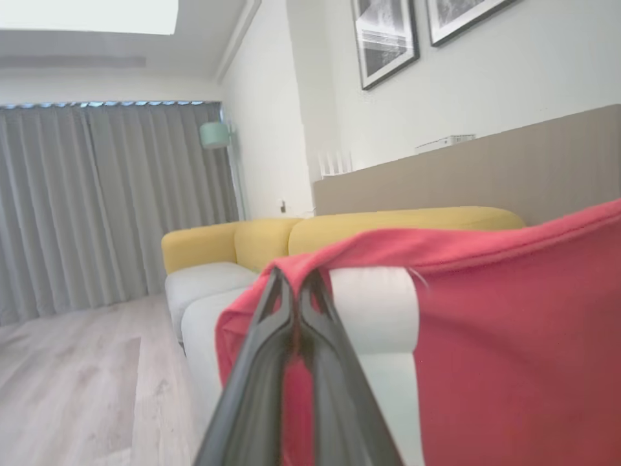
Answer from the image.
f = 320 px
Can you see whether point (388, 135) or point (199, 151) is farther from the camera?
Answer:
point (199, 151)
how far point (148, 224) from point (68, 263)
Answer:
0.84m
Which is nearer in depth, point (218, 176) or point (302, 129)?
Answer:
point (302, 129)
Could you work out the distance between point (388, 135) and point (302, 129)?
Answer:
0.56m
